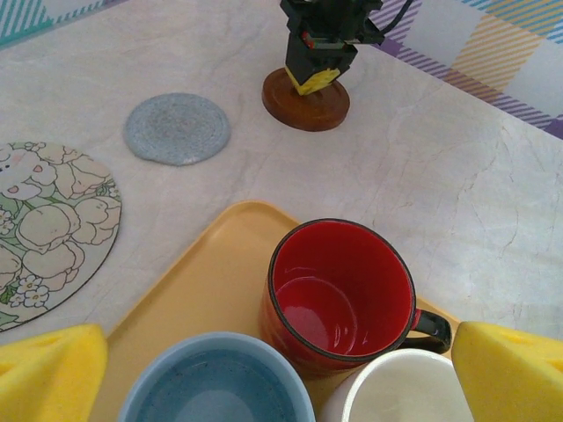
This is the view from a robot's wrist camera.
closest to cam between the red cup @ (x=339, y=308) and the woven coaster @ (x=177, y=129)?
red cup
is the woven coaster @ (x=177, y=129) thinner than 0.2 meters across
Yes.
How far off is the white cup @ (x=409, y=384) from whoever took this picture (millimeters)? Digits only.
193
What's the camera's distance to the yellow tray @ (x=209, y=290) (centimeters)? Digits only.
27
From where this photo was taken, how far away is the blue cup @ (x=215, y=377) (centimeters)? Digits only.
23
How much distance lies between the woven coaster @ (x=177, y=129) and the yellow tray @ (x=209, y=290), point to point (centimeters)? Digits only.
18
